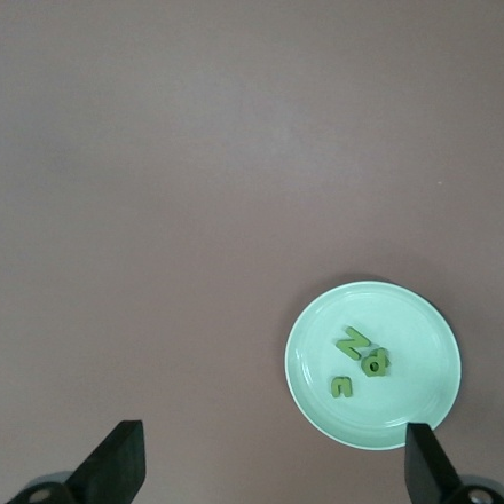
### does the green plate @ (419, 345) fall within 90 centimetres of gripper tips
Yes.

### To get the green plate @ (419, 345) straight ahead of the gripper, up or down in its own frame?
Down.

